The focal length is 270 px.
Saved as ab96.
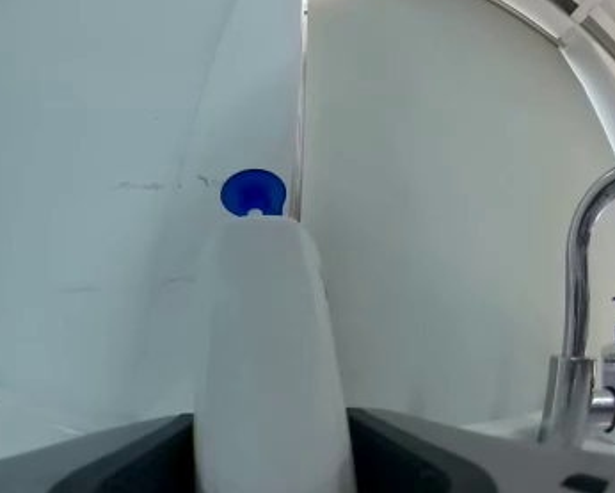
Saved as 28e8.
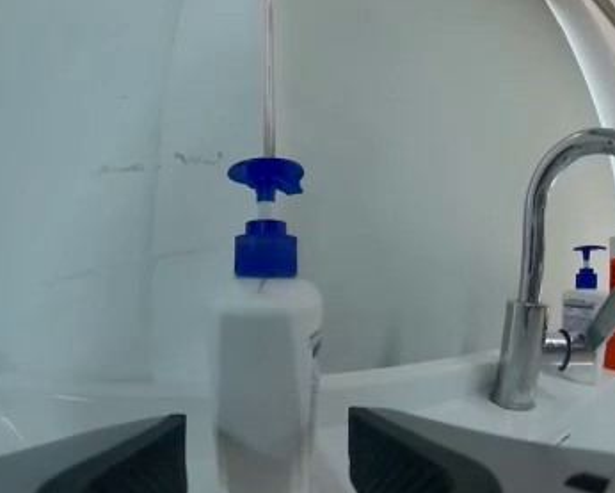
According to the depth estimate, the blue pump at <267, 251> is 11.2 centimetres from the camera.
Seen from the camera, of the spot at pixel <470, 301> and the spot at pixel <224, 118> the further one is the spot at pixel <470, 301>.
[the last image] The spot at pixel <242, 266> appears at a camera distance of 11.2 centimetres.
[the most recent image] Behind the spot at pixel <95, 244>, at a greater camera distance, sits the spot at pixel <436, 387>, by 5.2 centimetres.
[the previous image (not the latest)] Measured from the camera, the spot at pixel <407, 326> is 37.0 centimetres away.
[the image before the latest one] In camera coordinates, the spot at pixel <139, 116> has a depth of 22.0 centimetres.
